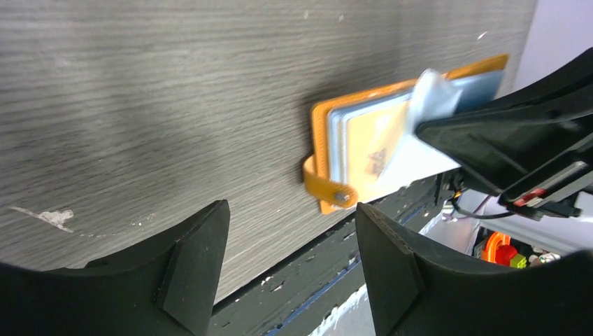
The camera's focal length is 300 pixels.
(1) Is the card holder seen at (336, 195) less than 2 inches from where the fingers end?
Solution: no
